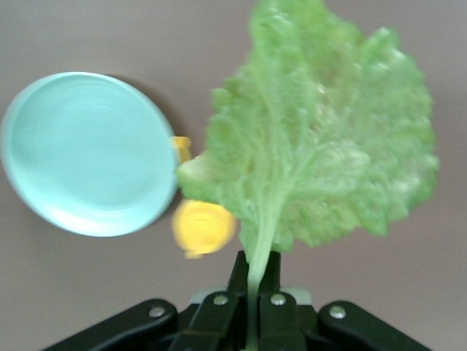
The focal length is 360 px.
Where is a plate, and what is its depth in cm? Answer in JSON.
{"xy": [89, 160], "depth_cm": 43.5}
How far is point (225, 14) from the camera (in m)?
0.396
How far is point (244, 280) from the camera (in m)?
0.134
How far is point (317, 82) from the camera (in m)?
0.184
